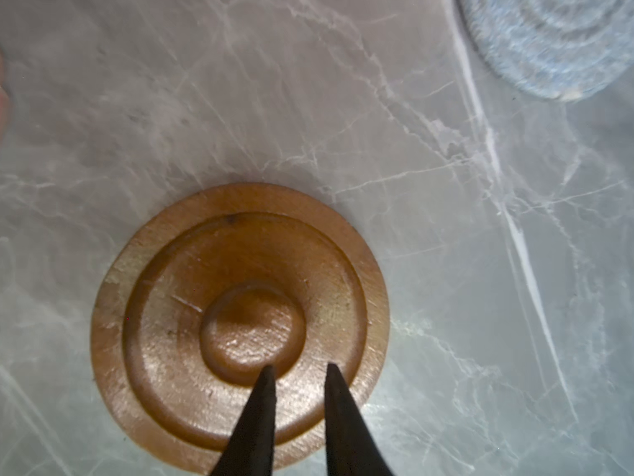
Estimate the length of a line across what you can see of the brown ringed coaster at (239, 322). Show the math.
Real size ≈ 11.2 cm
Edge pixels: (91, 338), (388, 315)
Size in pixels = √((388 - 91)² + (338 - 315)²) = 298 px
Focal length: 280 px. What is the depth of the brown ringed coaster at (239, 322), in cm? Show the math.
Distance = focal length × real size / size in pixels = 280 × 11.2 / 298 = 10.5 cm
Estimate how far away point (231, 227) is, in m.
0.101
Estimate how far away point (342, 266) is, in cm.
11.1
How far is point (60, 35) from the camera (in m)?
0.089
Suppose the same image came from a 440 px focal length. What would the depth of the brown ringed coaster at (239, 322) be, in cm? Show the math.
Distance = focal length × real size / size in pixels = 440 × 11.2 / 298 = 16.5 cm
